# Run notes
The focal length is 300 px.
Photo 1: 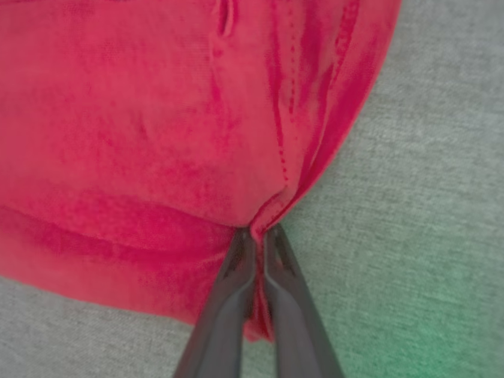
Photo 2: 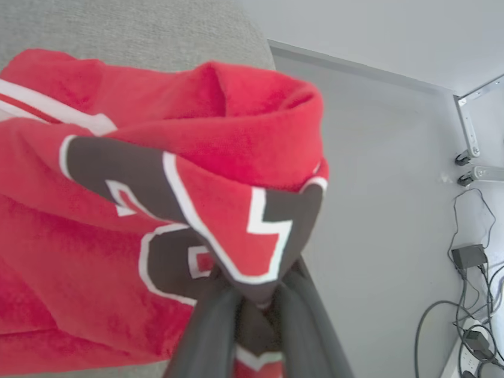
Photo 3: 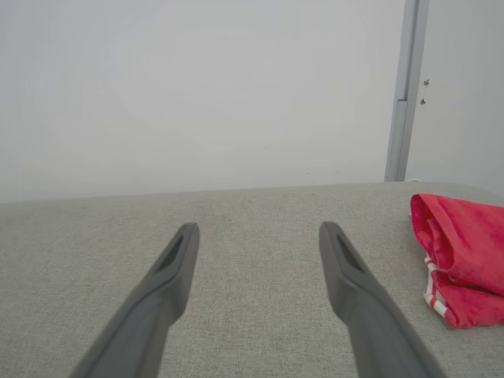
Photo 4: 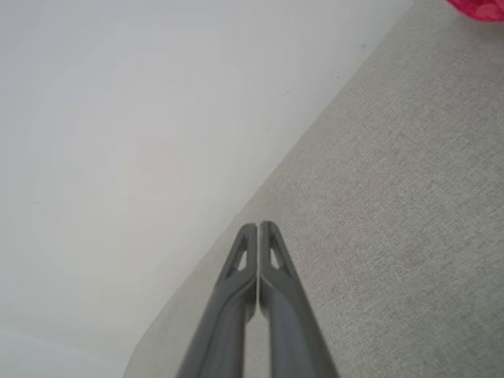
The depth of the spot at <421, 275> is 17 cm.
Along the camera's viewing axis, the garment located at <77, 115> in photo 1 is 10 cm out.
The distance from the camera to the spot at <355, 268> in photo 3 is 8 cm.
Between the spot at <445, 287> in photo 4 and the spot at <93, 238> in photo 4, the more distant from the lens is the spot at <93, 238> in photo 4.
